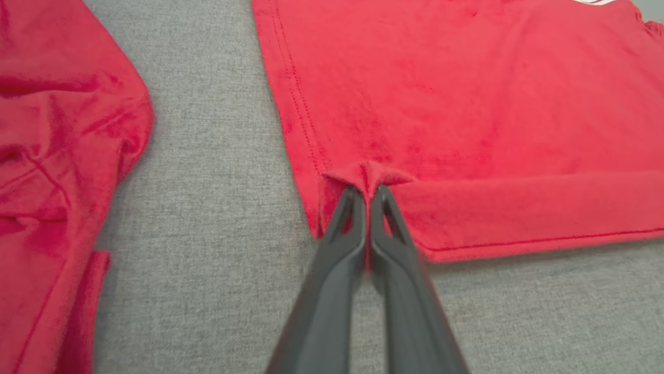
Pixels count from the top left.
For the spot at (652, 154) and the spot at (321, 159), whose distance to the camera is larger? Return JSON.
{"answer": "spot at (652, 154)"}
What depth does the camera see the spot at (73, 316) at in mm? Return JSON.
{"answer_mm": 109}
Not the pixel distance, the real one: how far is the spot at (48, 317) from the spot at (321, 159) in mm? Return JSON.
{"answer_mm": 112}
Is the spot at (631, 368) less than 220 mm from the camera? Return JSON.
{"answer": true}
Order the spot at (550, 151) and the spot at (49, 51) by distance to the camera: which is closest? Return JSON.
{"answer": "spot at (49, 51)"}
